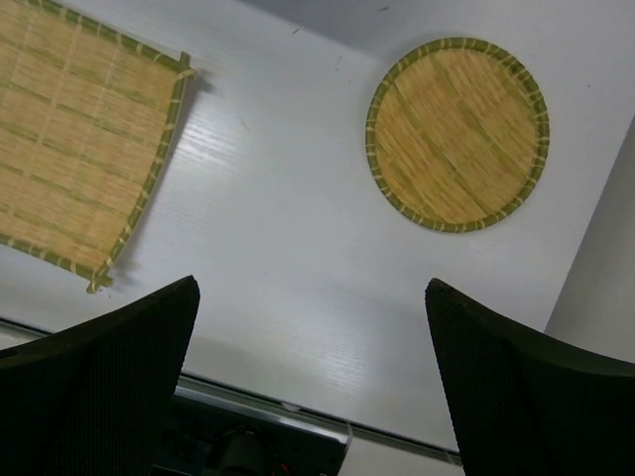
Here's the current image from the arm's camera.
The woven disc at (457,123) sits 0.28 m from the gripper's fingertips.
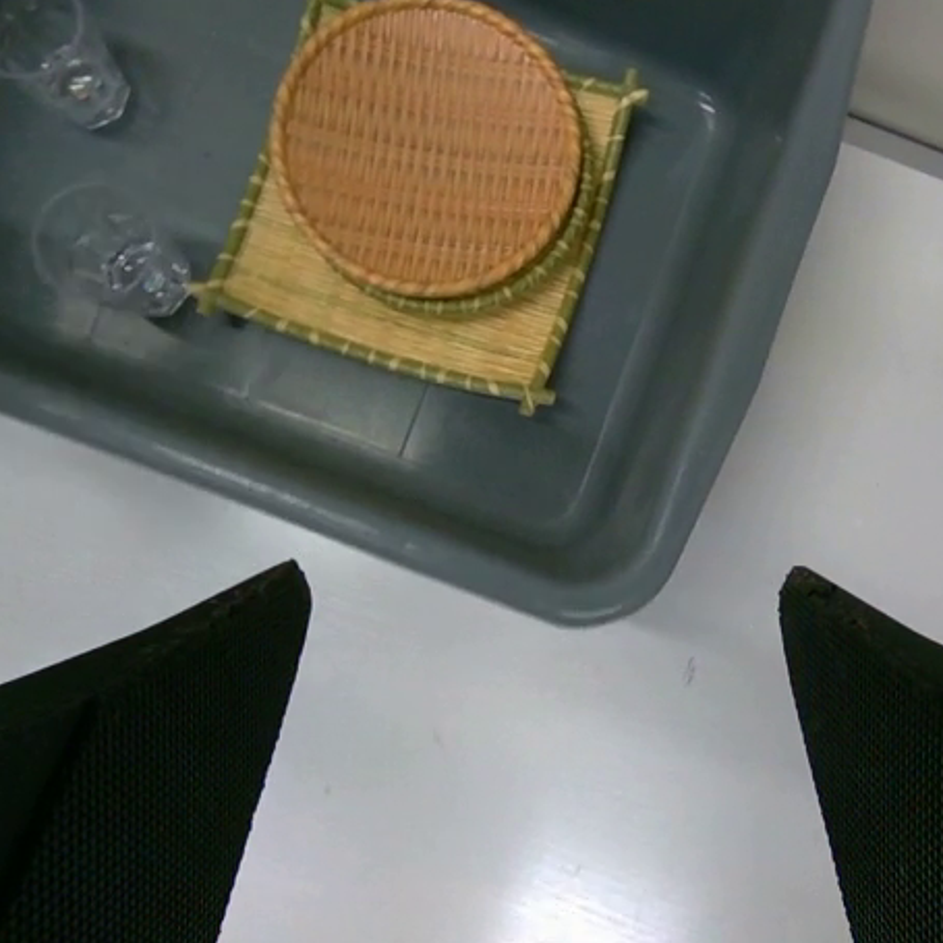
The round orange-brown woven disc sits 0.41 m from the gripper's fingertips.
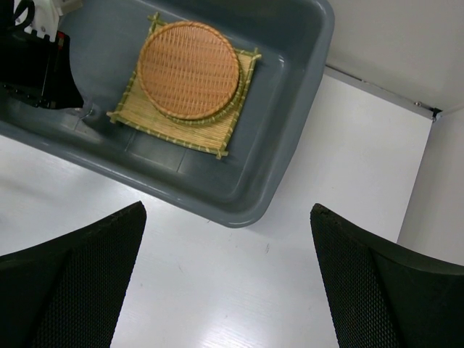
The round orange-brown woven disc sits 0.43 m from the gripper's fingertips.
